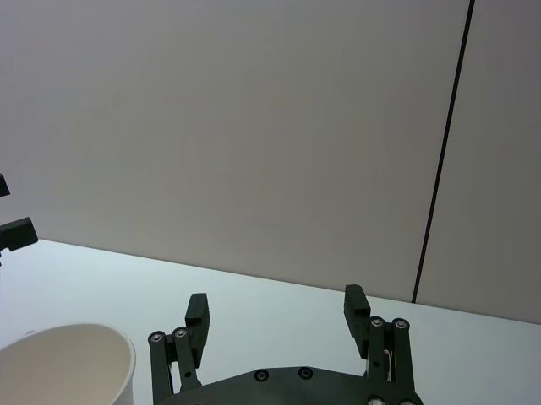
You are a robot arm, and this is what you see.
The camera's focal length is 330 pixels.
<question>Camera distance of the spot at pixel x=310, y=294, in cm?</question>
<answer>Maybe 43.1 cm.</answer>
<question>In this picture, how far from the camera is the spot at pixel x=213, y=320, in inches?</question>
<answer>The camera is 15.6 in from the spot at pixel x=213, y=320.</answer>
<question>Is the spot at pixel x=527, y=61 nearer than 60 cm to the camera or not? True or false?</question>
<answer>true</answer>
